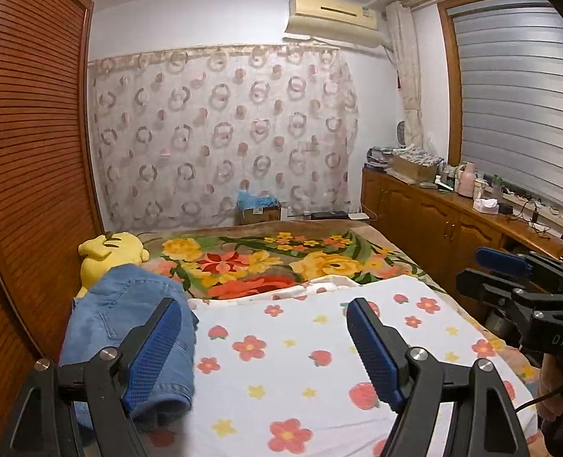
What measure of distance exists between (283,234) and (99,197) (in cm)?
158.2

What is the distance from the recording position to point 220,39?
1.595m

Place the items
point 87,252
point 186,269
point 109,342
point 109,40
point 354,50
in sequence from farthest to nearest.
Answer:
point 354,50
point 109,40
point 186,269
point 87,252
point 109,342

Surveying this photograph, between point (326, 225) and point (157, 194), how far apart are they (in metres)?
1.311

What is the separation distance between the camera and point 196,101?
5.629 ft

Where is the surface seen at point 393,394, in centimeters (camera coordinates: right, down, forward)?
(3.7, 5.3, 6.5)

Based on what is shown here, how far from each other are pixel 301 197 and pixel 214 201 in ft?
2.372

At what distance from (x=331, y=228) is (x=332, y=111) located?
1090mm

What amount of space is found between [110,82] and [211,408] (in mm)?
2223

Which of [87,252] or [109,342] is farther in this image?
[87,252]

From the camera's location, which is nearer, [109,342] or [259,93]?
[109,342]

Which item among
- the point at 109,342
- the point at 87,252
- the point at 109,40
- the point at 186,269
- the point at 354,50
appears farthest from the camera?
the point at 354,50

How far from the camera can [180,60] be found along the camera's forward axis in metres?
1.566

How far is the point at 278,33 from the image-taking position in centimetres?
167.1

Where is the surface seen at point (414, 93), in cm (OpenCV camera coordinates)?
(113.6, -113.7, 175.2)

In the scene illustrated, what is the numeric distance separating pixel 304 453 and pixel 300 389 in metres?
0.100

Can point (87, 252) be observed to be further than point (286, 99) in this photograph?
No

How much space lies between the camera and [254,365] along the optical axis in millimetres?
345

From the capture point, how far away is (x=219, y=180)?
1.966 meters

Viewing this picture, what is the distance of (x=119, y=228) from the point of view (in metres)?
1.877

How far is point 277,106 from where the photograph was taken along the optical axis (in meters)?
1.886

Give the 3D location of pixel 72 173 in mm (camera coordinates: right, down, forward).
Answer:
(-825, -234, 765)

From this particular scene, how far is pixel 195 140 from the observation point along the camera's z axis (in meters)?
1.814
